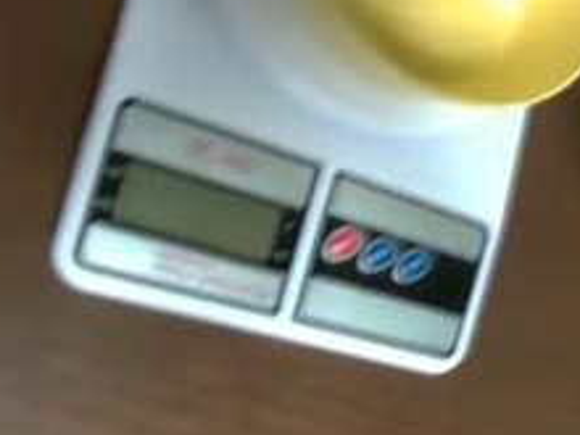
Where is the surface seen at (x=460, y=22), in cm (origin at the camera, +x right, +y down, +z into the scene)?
(6.2, -7.1, 31.5)

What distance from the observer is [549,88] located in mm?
274

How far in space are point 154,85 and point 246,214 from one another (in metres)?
0.050

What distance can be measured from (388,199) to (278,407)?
87mm

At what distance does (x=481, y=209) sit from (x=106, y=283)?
0.455 feet

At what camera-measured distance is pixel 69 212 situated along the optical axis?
289 mm

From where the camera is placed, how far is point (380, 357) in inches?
12.68

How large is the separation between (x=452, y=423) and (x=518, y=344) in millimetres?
46

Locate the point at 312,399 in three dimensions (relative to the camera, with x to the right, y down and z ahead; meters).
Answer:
(0.009, 0.069, 0.326)

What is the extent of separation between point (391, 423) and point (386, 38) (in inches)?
5.78

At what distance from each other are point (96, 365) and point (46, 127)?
0.078 meters

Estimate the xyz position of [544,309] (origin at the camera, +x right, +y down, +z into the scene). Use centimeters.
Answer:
(11.1, 4.0, 36.6)

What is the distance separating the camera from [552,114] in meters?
0.375

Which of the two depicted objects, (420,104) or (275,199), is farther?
(275,199)

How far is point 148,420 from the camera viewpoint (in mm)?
307

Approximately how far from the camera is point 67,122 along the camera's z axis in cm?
30.8

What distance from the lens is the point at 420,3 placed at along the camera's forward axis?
314 millimetres

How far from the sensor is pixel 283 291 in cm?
30.9

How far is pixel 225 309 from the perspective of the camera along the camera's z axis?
0.304 metres
